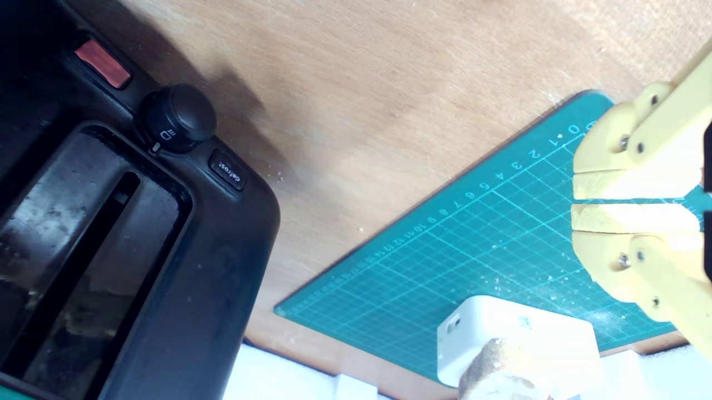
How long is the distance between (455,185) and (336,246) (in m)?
0.146

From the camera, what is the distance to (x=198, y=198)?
251 millimetres

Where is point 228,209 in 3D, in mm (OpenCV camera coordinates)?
(-76, 0, 269)

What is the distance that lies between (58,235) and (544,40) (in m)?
0.269

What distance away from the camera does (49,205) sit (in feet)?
0.615

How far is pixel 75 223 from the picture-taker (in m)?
0.195

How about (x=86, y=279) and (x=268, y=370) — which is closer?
(x=86, y=279)

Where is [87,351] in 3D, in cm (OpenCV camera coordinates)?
(-11.5, 6.4, 18.5)

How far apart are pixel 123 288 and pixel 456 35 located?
22.6cm

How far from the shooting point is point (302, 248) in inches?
16.98

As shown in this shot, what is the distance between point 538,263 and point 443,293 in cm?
10.6

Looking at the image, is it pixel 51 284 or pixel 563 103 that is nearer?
pixel 51 284

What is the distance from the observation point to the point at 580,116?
262mm

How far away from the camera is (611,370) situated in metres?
0.477

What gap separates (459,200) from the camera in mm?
335

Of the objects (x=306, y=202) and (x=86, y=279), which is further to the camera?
(x=306, y=202)

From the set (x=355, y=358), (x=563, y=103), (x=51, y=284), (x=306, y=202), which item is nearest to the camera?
(x=51, y=284)

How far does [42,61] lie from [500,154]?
277mm

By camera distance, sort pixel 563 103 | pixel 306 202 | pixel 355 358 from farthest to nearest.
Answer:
pixel 355 358 → pixel 306 202 → pixel 563 103

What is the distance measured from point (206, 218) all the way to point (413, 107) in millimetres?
154

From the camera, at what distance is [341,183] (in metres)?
0.347

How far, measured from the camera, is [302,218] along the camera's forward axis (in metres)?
0.393

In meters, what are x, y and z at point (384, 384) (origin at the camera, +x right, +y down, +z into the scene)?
(0.068, 0.297, 0.702)
